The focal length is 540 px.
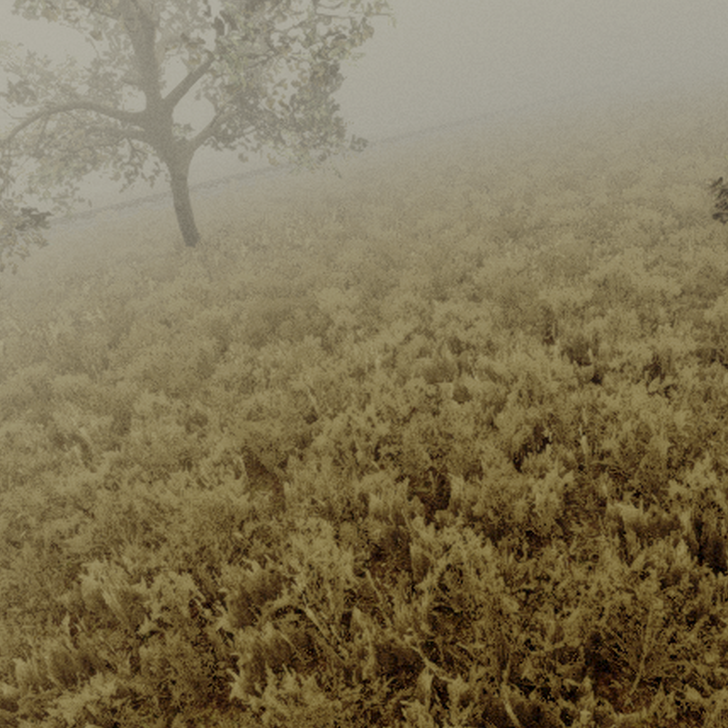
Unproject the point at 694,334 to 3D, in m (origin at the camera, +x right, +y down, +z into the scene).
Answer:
(3.61, -0.32, 5.76)

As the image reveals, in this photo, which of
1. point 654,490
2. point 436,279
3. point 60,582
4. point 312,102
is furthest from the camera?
point 312,102

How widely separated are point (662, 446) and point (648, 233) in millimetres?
6014

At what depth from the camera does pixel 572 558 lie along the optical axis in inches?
144

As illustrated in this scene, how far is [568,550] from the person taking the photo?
12.2 feet

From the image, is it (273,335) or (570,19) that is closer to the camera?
(273,335)

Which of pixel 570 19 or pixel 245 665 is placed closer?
pixel 245 665

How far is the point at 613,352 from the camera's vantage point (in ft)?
18.4

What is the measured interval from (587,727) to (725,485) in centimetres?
187

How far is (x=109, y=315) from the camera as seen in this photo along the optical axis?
32.2ft

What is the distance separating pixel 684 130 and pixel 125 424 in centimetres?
1996

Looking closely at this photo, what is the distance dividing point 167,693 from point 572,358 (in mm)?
5026

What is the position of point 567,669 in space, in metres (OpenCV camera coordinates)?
(1.04, 1.56, 2.71)

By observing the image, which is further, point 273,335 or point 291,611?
point 273,335

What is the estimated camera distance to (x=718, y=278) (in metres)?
6.45

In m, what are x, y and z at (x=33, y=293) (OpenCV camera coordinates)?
(-7.56, -1.61, 12.91)

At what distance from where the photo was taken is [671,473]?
3701mm

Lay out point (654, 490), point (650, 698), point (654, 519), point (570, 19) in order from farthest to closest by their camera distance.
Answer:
point (570, 19) > point (654, 490) > point (654, 519) > point (650, 698)

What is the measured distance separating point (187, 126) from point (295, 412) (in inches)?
547

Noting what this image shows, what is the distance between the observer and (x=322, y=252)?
1186 centimetres

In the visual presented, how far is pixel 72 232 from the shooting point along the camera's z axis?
24516 millimetres

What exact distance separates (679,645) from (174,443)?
14.7ft

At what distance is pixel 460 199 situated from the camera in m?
15.0
